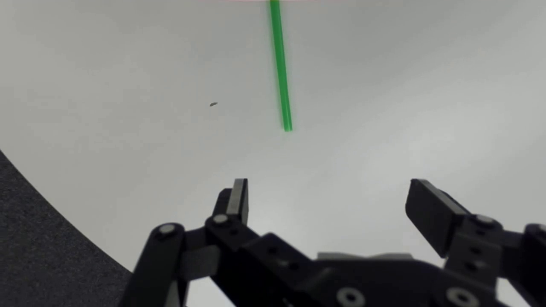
### Find the distance between the straw and the camera. I need it in centimeters. Format: JSON
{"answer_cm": 25.6}

### How far off is point (355,59) from whoever took this picture? I need it in centimeters. Format: JSON
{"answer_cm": 25.6}

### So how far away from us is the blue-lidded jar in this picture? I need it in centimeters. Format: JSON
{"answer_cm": null}

